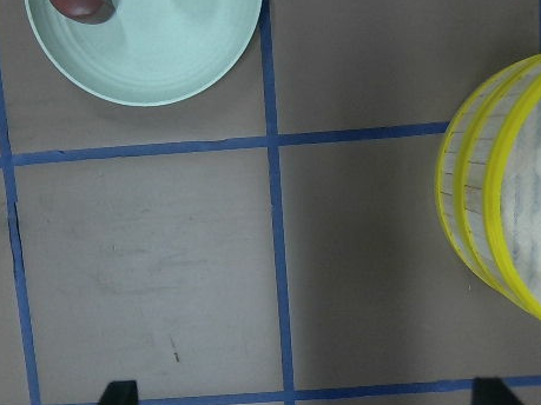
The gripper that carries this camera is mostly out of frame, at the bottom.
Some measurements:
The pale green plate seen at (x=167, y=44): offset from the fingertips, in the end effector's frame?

left by 9.3 cm, up by 15.7 cm, forward by 33.7 cm

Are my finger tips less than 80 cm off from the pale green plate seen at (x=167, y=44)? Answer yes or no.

yes

